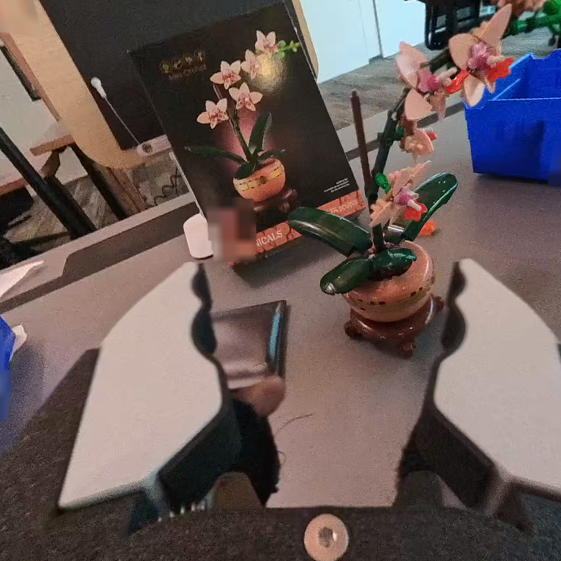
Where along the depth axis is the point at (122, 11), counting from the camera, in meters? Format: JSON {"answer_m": 0.469}
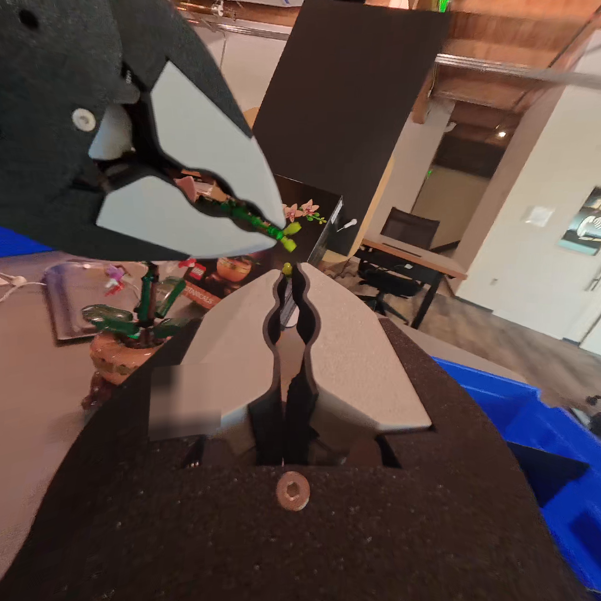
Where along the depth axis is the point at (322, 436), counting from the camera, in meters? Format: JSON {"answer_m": 0.075}
